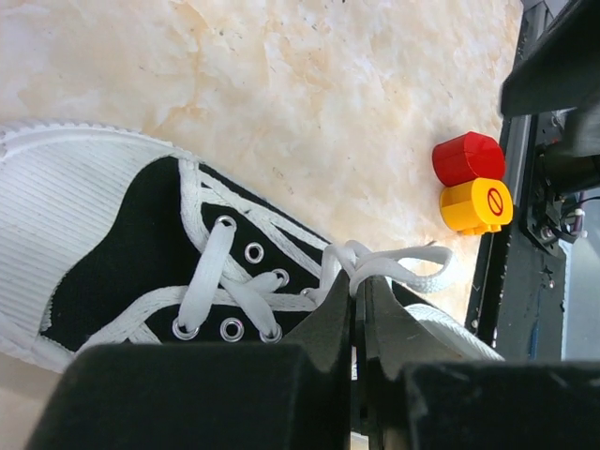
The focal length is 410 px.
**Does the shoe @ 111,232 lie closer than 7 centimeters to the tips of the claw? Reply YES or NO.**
NO

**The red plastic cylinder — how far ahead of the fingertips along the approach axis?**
I'd say 16.8 centimeters.

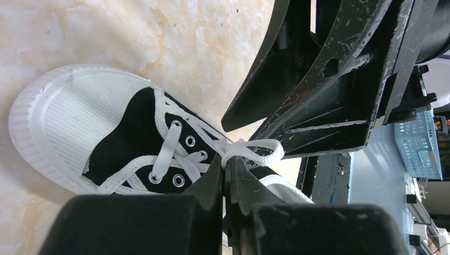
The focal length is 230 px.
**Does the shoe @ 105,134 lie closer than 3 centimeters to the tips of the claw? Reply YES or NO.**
NO

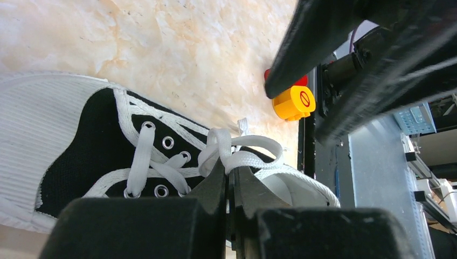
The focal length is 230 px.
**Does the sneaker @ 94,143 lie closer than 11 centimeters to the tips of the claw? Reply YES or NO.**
YES

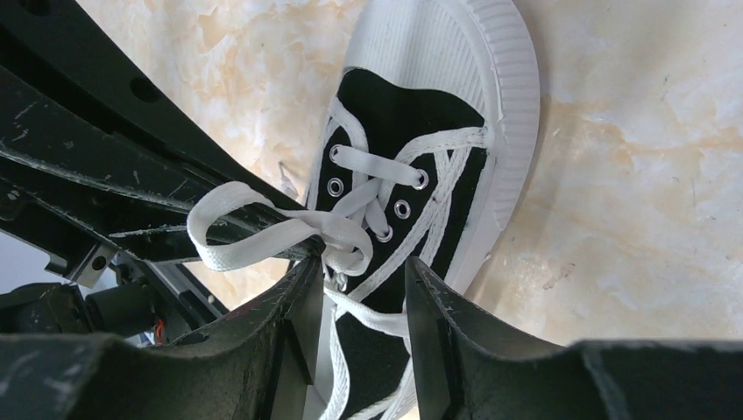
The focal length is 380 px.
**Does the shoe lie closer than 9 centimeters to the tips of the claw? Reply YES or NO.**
YES

